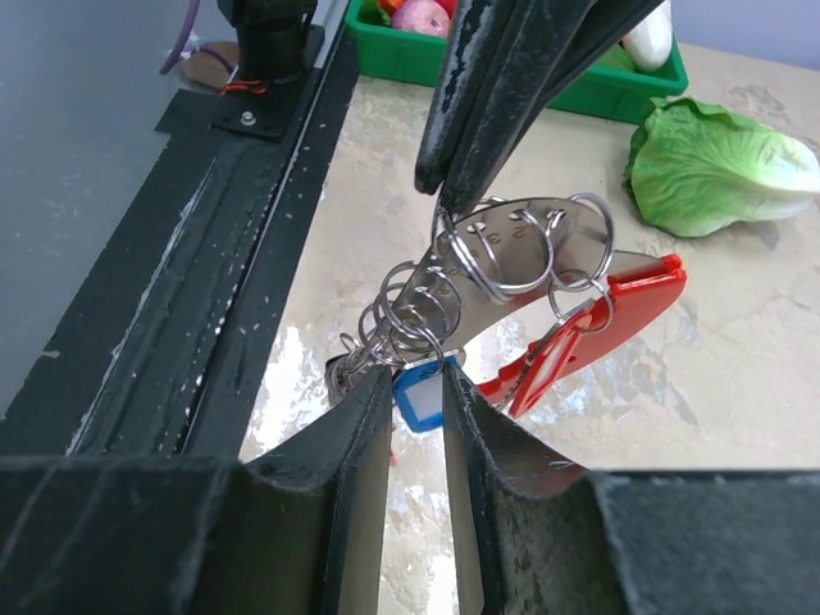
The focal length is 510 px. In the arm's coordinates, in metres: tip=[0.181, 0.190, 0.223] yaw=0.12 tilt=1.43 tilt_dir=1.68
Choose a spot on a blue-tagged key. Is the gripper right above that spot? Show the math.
Blue-tagged key: pixel (417, 387)
Where the gripper would land: (415, 375)
Gap right in the image ≈ 0.000 m
Gap up in the image ≈ -0.005 m
Image right, in the arm's axes = (cos(yaw), sin(yaw)) = (cos(0.12), sin(0.12)) = (0.993, 0.120)
Image up, in the arm's axes = (-sin(yaw), cos(yaw)) = (-0.120, 0.993)
Move = gap right × image right + gap up × image up = 0.000 × (0.993, 0.120) + (-0.005) × (-0.120, 0.993) = (0.001, -0.005) m
Goal = tip + move = (0.181, 0.190) + (0.001, -0.005) = (0.182, 0.185) m
Length of the move = √(0.001² + (-0.005)²) = 0.005 m
Lined up (within 0.02 m)? 0.005 < 0.02, so yes
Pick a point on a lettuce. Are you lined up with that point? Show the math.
Lettuce: pixel (707, 167)
Where the gripper would land: (415, 375)
Gap right in the image ≈ 0.285 m
Gap up in the image ≈ 0.293 m
Image right, in the arm's axes = (cos(yaw), sin(yaw)) = (cos(0.12), sin(0.12)) = (0.993, 0.120)
Image up, in the arm's axes = (-sin(yaw), cos(yaw)) = (-0.120, 0.993)
Move = gap right × image right + gap up × image up = 0.285 × (0.993, 0.120) + 0.293 × (-0.120, 0.993) = (0.248, 0.325) m
Goal = tip + move = (0.181, 0.190) + (0.248, 0.325) = (0.429, 0.515) m
Length of the move = √(0.248² + 0.325²) = 0.409 m
Lined up (within 0.02 m)? 0.409 ≥ 0.02, so no
